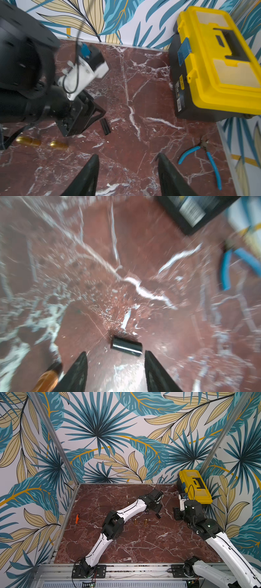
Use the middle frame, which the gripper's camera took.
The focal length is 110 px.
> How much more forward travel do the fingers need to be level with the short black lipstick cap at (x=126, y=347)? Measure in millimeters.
57
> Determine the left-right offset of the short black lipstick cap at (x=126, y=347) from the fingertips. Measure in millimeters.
17 right
